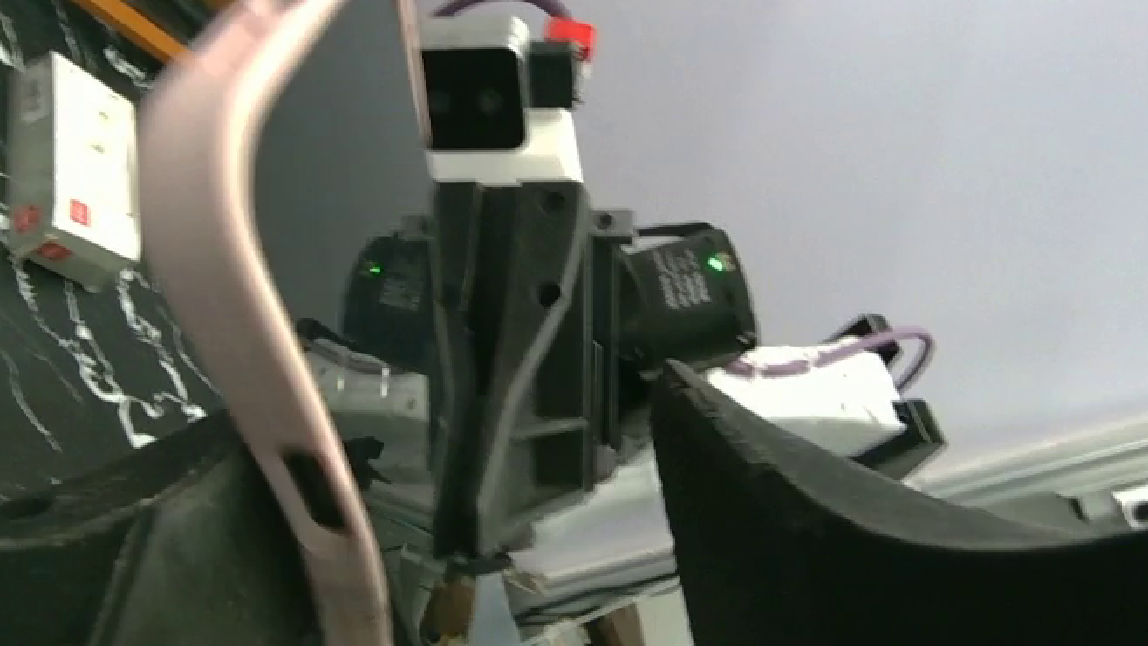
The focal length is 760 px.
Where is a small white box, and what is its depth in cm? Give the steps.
Position in the image: (72, 119)
Edge pixels: (74, 65), (74, 280)
Span in pixels = 280 - 65 = 215 px
True span ≈ 12.0 cm
Distance from the camera = focal length · true span / span in pixels = 760 · 12.0 / 215 = 42.4 cm
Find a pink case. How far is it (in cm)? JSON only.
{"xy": [215, 91], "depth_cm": 7.3}
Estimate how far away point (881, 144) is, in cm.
70.4
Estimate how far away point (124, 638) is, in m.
0.066
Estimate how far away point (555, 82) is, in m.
0.263
